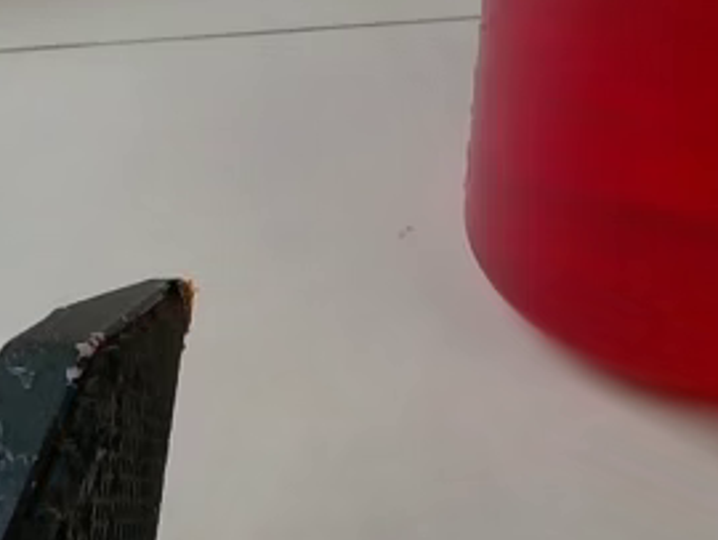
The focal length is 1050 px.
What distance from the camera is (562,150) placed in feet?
0.52

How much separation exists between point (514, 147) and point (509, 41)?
17mm

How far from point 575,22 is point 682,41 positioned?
0.02 meters

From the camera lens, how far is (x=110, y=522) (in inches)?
3.09

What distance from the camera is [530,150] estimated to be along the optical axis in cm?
16.4

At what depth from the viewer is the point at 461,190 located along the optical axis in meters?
0.22

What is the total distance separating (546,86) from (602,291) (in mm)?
34

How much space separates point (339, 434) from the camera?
160mm

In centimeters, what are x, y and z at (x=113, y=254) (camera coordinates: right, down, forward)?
(-4.5, -0.3, 19.4)

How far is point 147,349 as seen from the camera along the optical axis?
3.59 inches

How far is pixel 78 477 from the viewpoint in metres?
0.07

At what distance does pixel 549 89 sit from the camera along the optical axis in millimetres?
156

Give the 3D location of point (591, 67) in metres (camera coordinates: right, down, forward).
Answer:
(0.033, -0.029, 0.148)

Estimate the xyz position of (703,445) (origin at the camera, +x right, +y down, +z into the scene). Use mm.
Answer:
(53, 27, 161)

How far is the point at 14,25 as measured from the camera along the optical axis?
0.891ft
